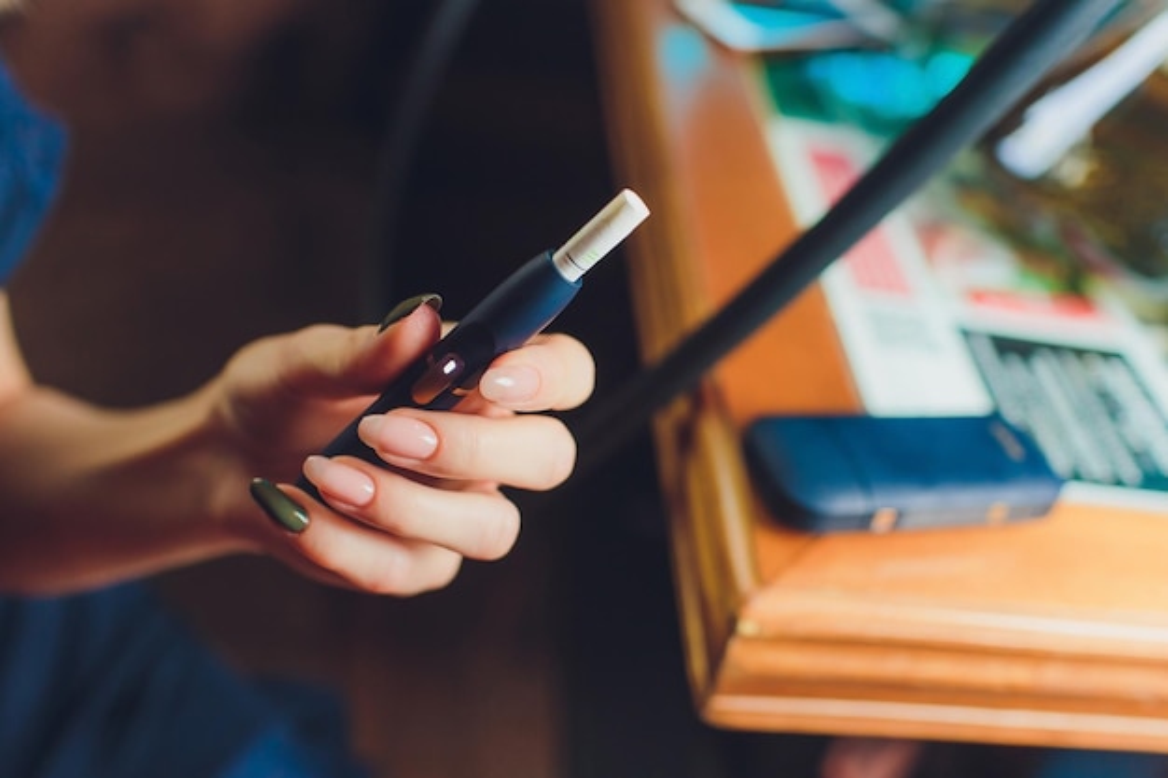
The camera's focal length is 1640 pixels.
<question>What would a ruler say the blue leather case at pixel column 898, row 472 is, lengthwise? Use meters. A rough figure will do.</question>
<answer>0.10</answer>
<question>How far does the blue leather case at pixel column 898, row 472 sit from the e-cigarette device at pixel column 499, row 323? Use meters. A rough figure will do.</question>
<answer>0.16</answer>
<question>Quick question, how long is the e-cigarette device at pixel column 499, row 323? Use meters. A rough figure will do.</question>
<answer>0.11</answer>
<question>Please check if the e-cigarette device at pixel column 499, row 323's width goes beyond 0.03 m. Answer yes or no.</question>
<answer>no</answer>
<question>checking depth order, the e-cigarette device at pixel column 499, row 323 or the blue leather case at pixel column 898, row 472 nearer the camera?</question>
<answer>e-cigarette device</answer>
